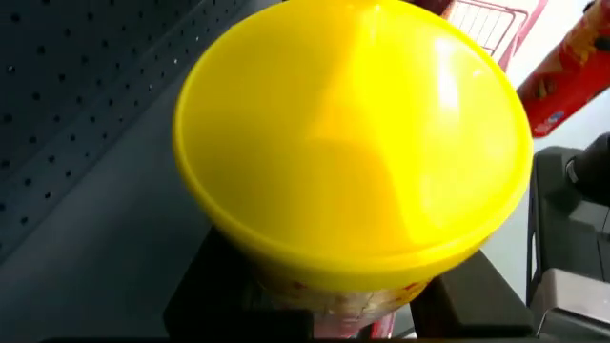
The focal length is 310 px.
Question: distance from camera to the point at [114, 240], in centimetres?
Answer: 26.6 cm

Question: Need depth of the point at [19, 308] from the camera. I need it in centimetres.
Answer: 23.7 cm

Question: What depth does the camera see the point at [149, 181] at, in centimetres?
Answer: 30.0 cm

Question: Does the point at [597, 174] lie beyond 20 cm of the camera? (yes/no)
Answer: Yes

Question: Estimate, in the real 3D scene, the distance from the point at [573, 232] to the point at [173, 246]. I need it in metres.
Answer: 0.495 m

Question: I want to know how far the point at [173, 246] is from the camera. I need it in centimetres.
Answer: 26.4 cm

